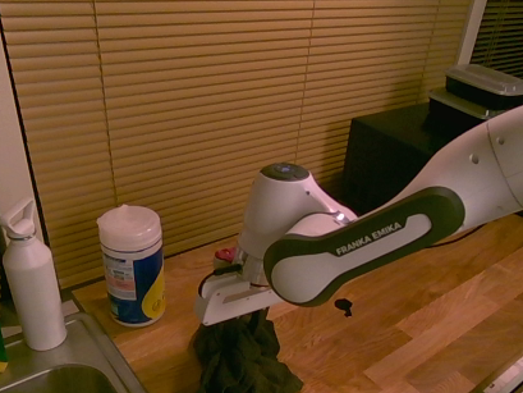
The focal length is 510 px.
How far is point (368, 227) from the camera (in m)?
0.585
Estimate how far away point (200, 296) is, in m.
0.779
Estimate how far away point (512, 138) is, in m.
0.537
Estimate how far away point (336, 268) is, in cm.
61.4
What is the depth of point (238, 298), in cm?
79.5
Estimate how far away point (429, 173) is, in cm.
57.9
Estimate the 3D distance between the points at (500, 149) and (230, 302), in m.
0.437
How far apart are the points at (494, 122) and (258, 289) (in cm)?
42.1
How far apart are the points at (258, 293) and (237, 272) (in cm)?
6.4
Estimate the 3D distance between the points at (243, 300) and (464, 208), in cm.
37.6
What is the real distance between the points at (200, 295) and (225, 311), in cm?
4.9
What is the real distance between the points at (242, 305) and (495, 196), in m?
0.413
